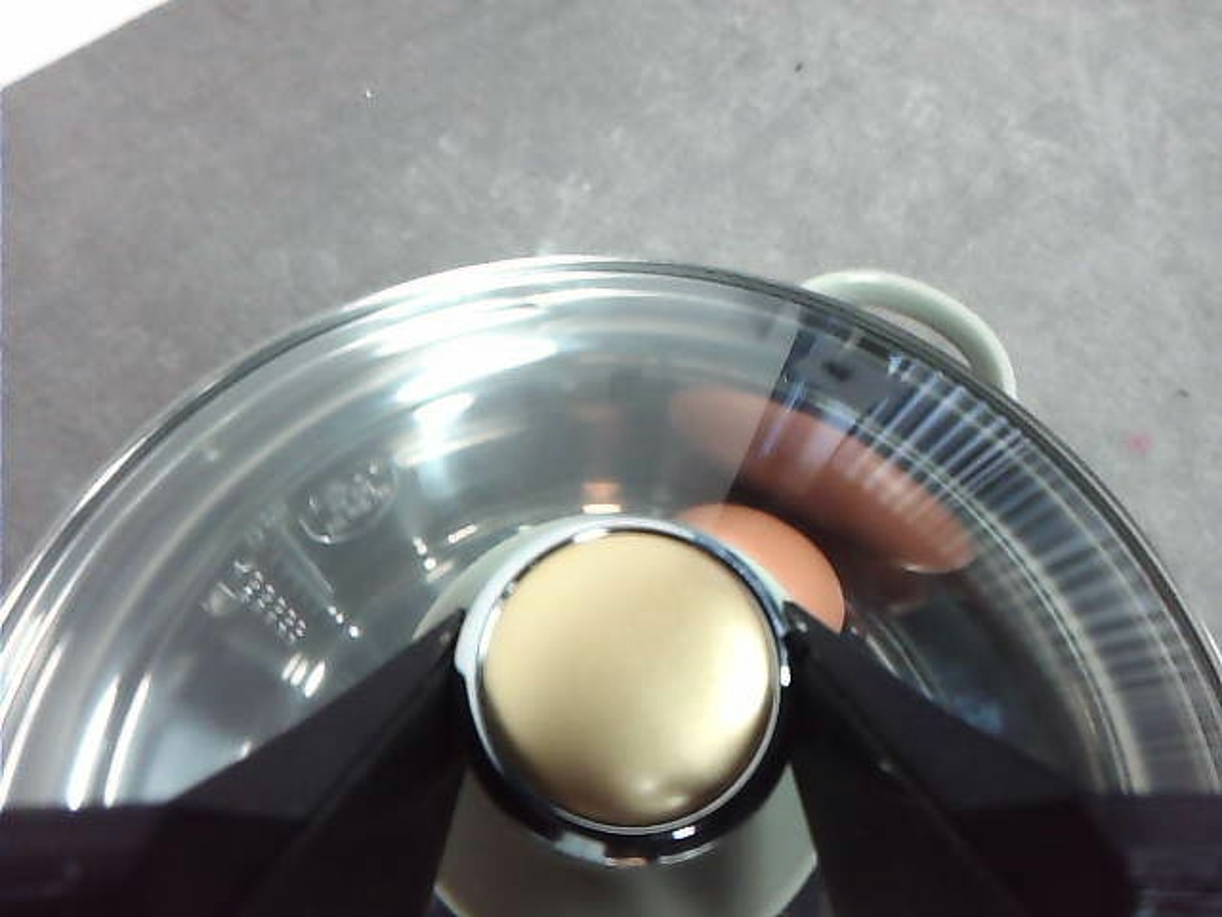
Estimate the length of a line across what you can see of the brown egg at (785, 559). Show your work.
True size: about 4.4 cm
Edges: (711, 505), (842, 600)
Size in the image = sqrt((842 - 711)^2 + (600 - 505)^2) = 162 px
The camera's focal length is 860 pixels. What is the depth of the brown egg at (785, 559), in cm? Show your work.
Depth = focal length * true size / size in the image = 860 * 4.4 / 162 = 23.4 cm
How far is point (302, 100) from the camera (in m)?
0.448
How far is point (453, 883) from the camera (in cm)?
11.6
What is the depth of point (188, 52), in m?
0.464
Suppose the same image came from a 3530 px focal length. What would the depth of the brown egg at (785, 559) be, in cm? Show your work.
Depth = focal length * true size / size in the image = 3530 * 4.4 / 162 = 95.9 cm
